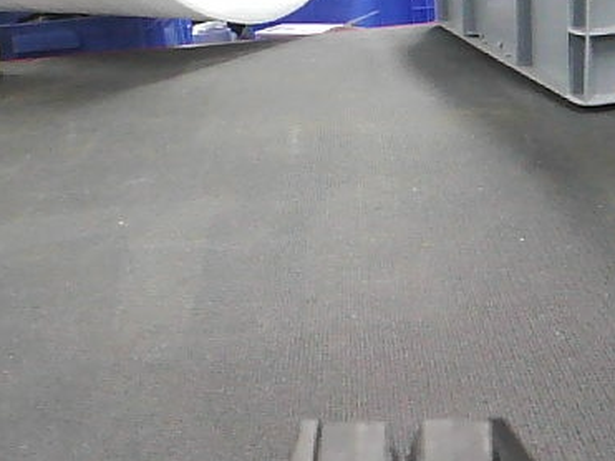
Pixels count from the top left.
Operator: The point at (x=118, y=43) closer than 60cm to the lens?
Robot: Nope.
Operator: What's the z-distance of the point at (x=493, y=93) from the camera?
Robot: 82.0cm.
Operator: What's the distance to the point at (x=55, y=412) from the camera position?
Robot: 40.0cm.
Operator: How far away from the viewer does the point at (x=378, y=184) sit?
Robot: 62.8cm.
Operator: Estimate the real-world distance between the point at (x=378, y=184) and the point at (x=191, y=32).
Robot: 77.6cm.
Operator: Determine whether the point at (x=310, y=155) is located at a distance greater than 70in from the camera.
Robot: Nope.
